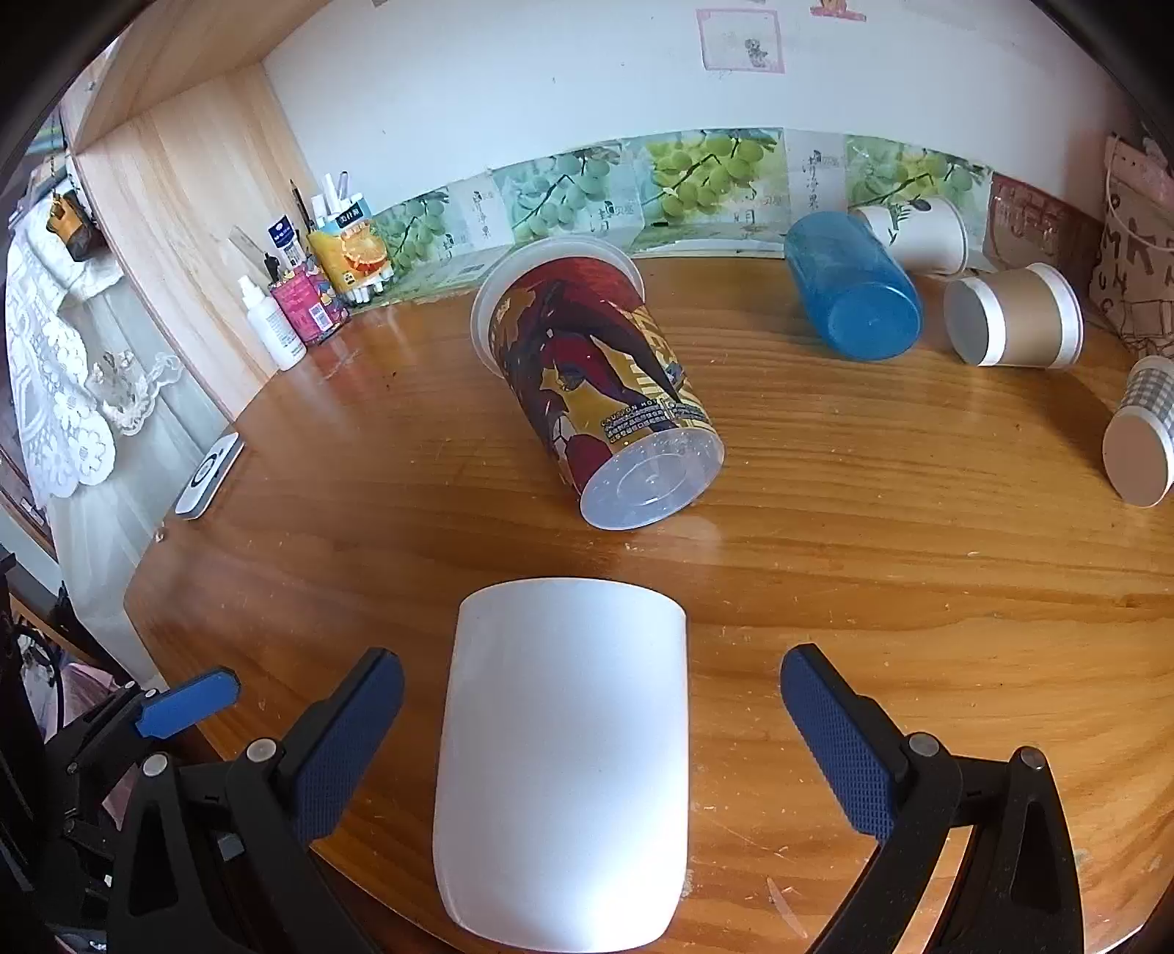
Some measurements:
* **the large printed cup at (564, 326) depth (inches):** 6.2
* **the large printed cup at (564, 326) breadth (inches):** 2.4
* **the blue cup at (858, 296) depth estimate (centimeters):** 17.6
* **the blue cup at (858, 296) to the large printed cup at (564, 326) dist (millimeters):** 147
